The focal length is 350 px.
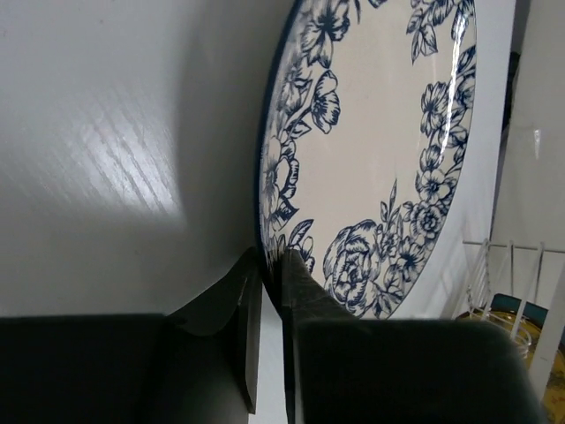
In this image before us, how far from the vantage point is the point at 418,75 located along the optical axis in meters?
0.20

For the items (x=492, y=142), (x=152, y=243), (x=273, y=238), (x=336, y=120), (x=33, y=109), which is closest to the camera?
(x=33, y=109)

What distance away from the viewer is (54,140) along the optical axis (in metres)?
0.09

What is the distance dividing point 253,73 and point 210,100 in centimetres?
2.3

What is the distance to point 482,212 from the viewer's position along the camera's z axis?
1.590 feet

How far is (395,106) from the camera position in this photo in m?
0.20

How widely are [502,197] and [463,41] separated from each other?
1.300 ft

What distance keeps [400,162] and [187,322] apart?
183mm

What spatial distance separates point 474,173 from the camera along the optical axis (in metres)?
0.41

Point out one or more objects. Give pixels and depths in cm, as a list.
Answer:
- floral plate (380, 132): 19.4 cm

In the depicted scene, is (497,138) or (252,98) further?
(497,138)

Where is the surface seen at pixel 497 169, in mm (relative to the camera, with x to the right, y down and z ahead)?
(319, -72, 513)

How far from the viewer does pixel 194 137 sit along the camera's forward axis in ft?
0.39

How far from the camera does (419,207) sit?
0.805 ft

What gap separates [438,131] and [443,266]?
21.5 centimetres

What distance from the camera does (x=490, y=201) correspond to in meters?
0.51

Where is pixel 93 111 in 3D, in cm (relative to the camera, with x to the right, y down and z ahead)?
(-5.4, -2.9, 9.6)

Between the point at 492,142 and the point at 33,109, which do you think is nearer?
the point at 33,109
